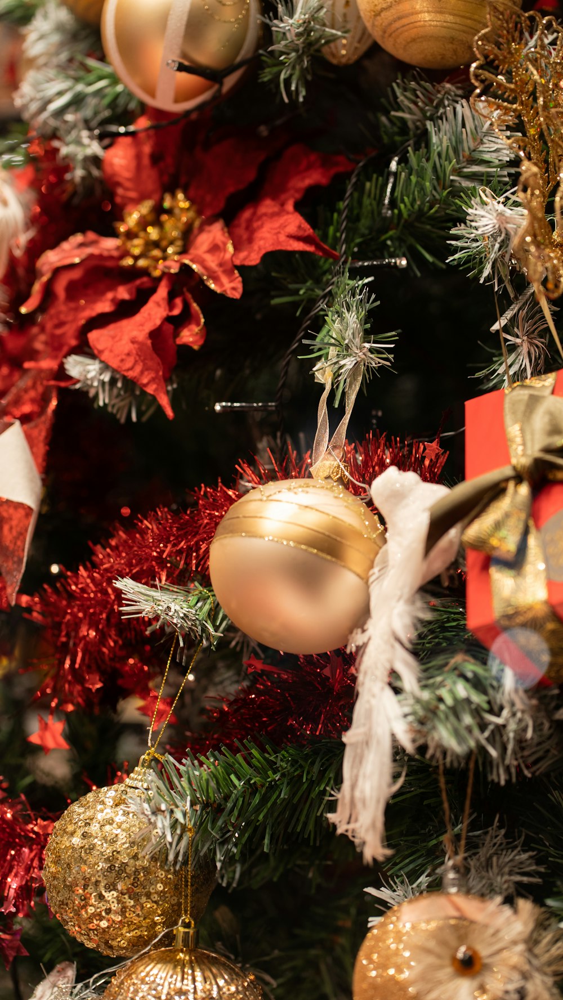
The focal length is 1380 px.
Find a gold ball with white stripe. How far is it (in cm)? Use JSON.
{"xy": [295, 563], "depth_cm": 61.7}
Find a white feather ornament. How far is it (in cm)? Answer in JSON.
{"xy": [387, 652], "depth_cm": 59.7}
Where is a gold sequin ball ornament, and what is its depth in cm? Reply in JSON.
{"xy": [113, 874], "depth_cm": 68.3}
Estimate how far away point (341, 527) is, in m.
0.626
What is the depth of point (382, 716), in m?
0.585
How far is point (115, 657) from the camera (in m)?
0.815
